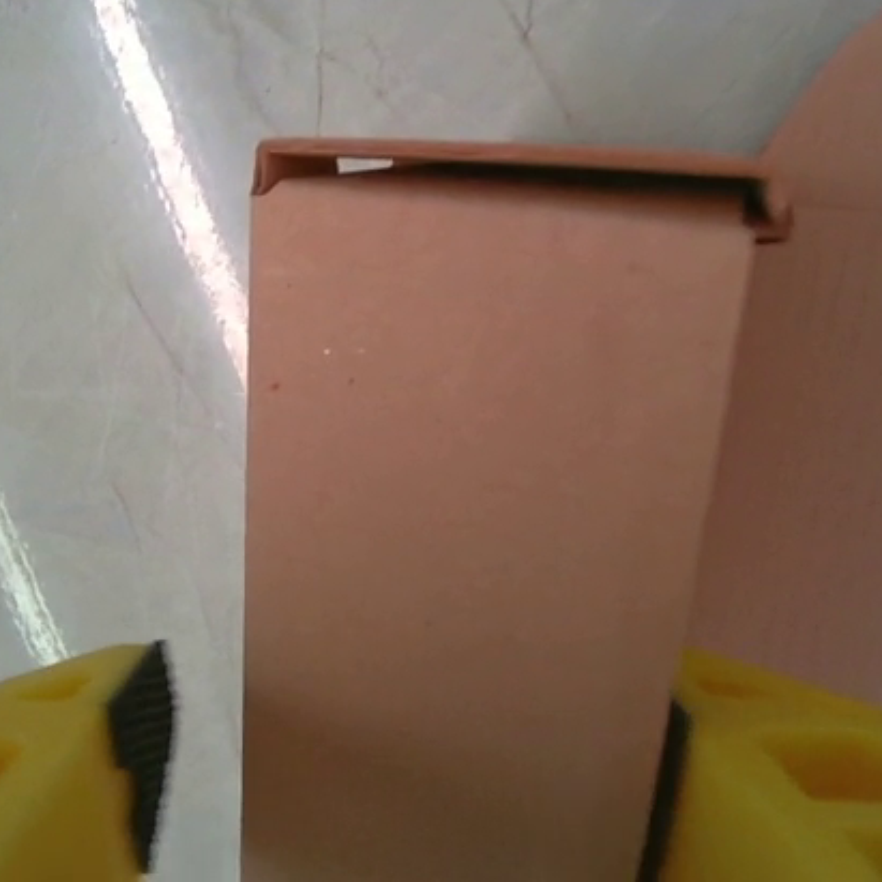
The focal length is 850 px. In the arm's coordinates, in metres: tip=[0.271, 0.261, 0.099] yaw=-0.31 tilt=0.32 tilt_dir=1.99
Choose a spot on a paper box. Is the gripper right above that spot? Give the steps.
Paper box: pixel (490, 539)
Spot straight below the gripper: (385, 687)
Gap right in the picture ≈ 0.013 m
Gap up in the picture ≈ 0.025 m
Picture right, in the arm's axes = (cos(yaw), sin(yaw)) = (cos(-0.31), sin(-0.31)) = (0.952, -0.305)
Picture up, in the arm's axes = (-sin(yaw), cos(yaw)) = (0.305, 0.952)
Move = gap right × picture right + gap up × picture up = 0.013 × (0.952, -0.305) + 0.025 × (0.305, 0.952) = (0.020, 0.020) m
Target = tip + move = (0.271, 0.261) + (0.020, 0.020) = (0.291, 0.281) m
Length of the move = √(0.020² + 0.020²) = 0.028 m
Lined up (within 0.02 m)? 0.028 ≥ 0.02, so no
